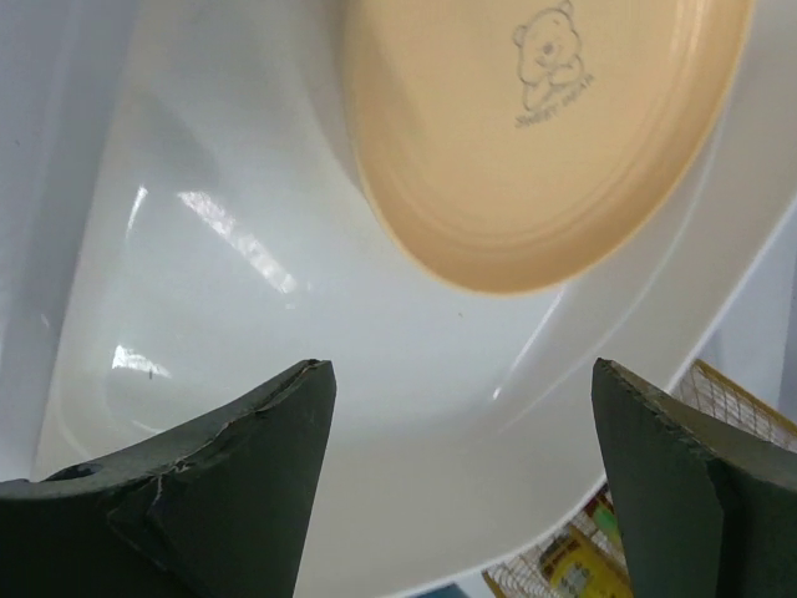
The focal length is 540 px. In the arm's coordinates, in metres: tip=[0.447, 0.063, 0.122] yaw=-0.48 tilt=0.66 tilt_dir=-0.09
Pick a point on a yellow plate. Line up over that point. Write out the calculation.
Yellow plate: at (534, 106)
Going straight down, the gripper lands at: (319, 230)
Gap right in the picture ≈ 0.102 m
Gap up in the picture ≈ 0.033 m
Picture right, in the arm's axes = (cos(yaw), sin(yaw)) = (cos(-0.48), sin(-0.48)) = (0.887, -0.462)
Picture up, in the arm's axes = (-sin(yaw), cos(yaw)) = (0.462, 0.887)
Move = gap right × picture right + gap up × picture up = 0.102 × (0.887, -0.462) + 0.033 × (0.462, 0.887) = (0.106, -0.018) m
Goal = tip + move = (0.447, 0.063) + (0.106, -0.018) = (0.553, 0.045) m
Distance to move = √(0.106² + (-0.018)²) = 0.108 m
Lined up already (within 0.02 m)? 0.108 ≥ 0.02, so no
